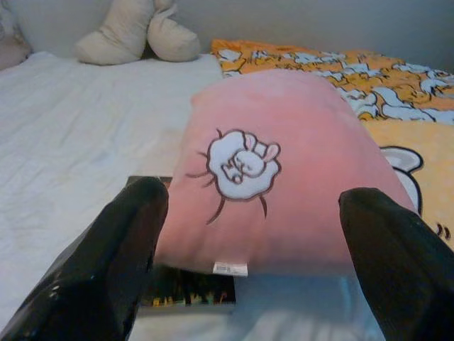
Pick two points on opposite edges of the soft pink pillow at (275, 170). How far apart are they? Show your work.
Real size ≈ 22.5 cm
Edge pixels: (175, 169), (395, 173)
Apparent size = √((395 - 175)² + (173 - 169)²) = 220 px
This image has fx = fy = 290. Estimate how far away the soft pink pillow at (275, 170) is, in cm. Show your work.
Distance = focal length × real size / apparent size = 290 × 22.5 / 220 = 29.7 cm
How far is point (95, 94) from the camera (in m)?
0.772
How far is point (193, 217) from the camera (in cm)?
24.8
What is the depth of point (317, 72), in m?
0.954
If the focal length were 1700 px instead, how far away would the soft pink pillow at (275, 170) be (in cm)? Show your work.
Distance = focal length × real size / apparent size = 1700 × 22.5 / 220 = 173.9 cm
